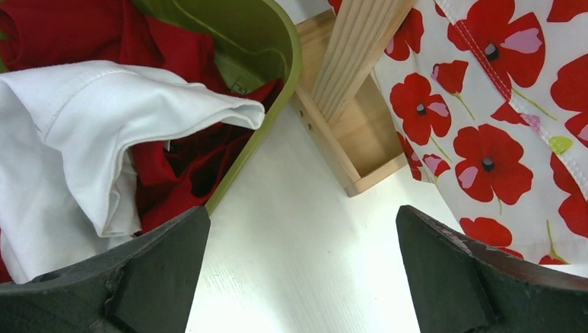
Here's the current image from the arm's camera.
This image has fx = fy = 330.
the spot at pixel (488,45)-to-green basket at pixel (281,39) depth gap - 136 millimeters
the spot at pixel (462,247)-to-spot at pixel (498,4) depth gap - 82 millimeters
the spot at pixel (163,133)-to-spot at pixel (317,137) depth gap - 241 millimeters
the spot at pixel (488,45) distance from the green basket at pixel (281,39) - 193 millimeters
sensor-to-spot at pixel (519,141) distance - 202 millimeters
